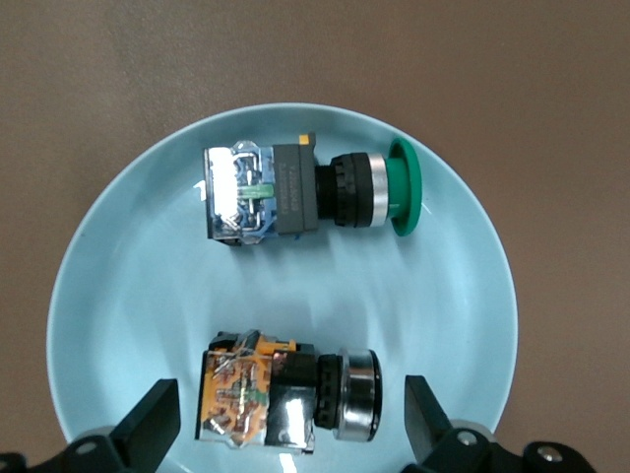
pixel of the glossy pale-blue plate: (x=118, y=256)
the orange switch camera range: 14.0cm.
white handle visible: No.
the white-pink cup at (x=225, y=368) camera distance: No white-pink cup in view.
